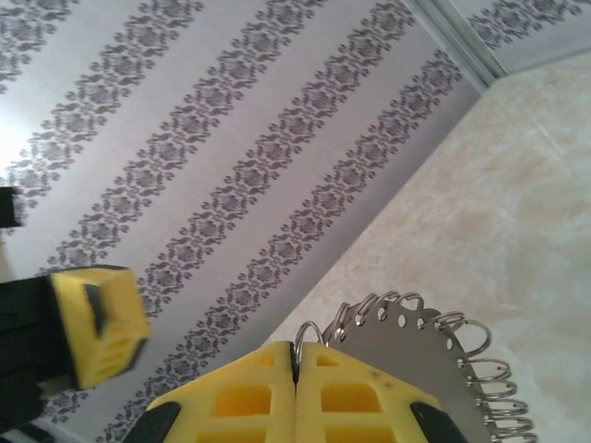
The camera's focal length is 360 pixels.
(1) What is the distance between the surface at 47,389 and the surface at 274,245, measured point to point? [millimeters]
Solution: About 494mm, straight-line.
(2) How far is the surface at 274,245 from where the picture was taken? [millimeters]
Solution: The surface at 274,245 sits about 666mm away.
(3) camera to the surface at 140,93 distance pls
[millimeters]
Solution: The depth is 584mm.
